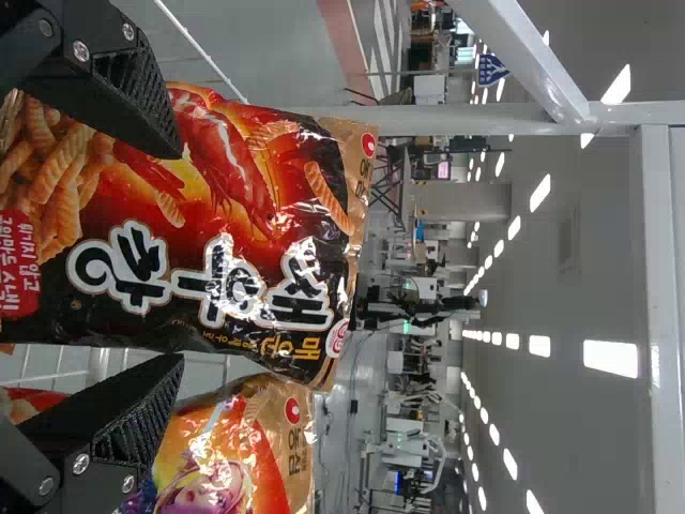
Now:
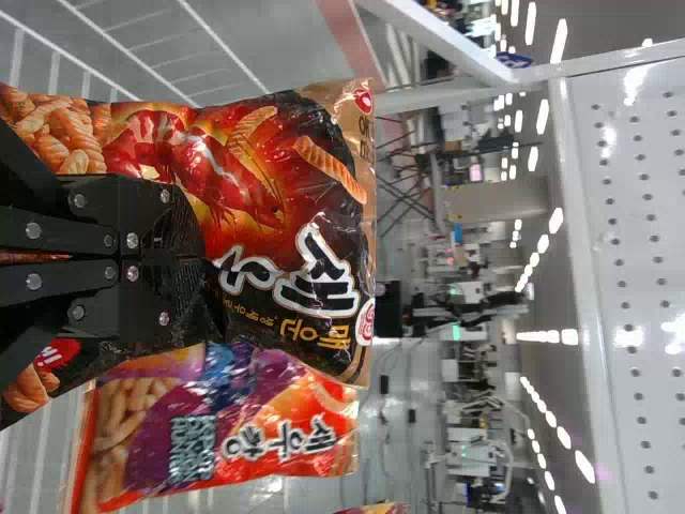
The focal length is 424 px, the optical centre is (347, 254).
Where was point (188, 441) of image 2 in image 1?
out of view
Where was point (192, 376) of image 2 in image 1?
out of view
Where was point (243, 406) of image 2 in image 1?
out of view
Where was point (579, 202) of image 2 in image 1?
[670, 315]
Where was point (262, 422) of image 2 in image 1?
out of view
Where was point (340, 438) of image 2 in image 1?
out of view
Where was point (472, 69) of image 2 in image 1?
[544, 95]
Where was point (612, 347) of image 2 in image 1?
out of view
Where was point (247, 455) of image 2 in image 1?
out of view
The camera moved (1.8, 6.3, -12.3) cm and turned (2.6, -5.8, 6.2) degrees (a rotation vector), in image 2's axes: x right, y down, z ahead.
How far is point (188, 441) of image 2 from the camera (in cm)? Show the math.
In image 1: out of view, so can't triangulate
Depth by eye ≈ 29.9 cm
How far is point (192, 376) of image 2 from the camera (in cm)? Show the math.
In image 1: out of view, so can't triangulate
Depth by eye ≈ 30.4 cm
